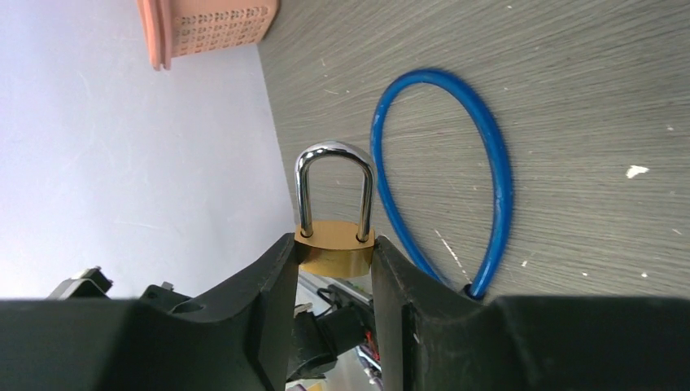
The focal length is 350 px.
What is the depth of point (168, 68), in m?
0.545
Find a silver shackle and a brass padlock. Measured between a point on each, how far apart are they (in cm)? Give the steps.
Silver shackle: pixel (331, 148), depth ≈ 11.1 cm
Brass padlock: pixel (336, 242), depth ≈ 13.8 cm
Difference in the image plane ≈ 3.3 cm
Depth difference = 13.8 - 11.1 = 2.7 cm
Straight-line distance = sqrt(difference in the image plane^2 + depth difference^2) = sqrt(3.3^2 + 2.7^2) = 4.3 cm
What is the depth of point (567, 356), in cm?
3.0
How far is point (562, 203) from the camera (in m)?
0.238
